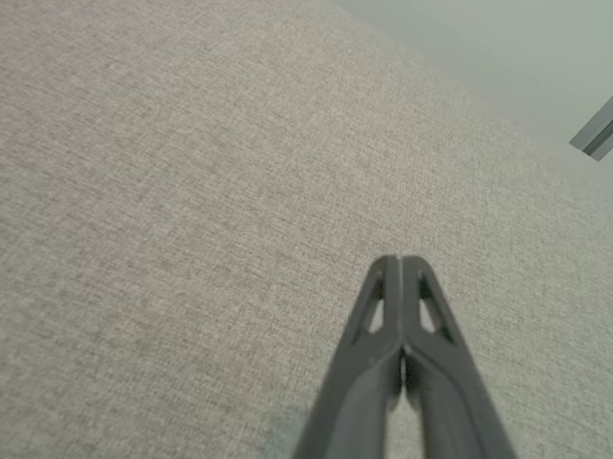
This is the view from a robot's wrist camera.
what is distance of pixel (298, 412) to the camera Approximately 15.0 cm.
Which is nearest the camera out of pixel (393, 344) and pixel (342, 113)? It's pixel (393, 344).
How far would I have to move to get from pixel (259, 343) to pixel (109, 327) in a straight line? I'd say 4.3 cm.
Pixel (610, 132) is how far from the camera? Its depth is about 65.6 cm.
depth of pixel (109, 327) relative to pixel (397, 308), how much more Approximately 6.4 cm.
